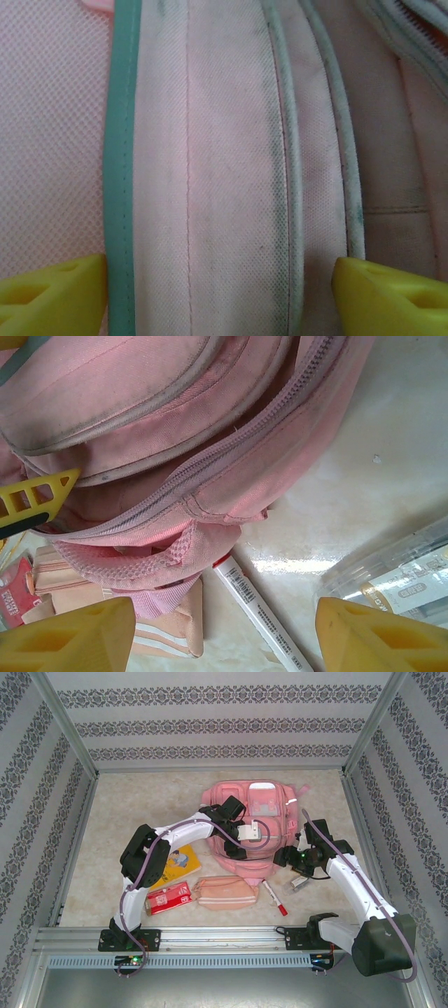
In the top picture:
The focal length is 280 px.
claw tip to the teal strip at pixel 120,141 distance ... 0.05 meters.
